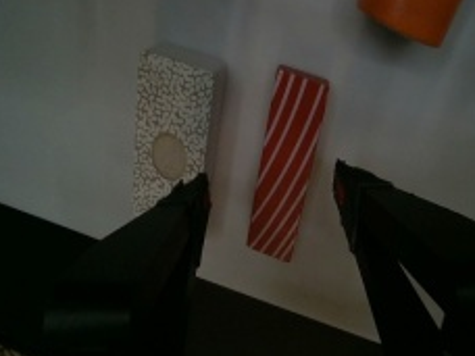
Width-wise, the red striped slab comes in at 2.6 centimetres.
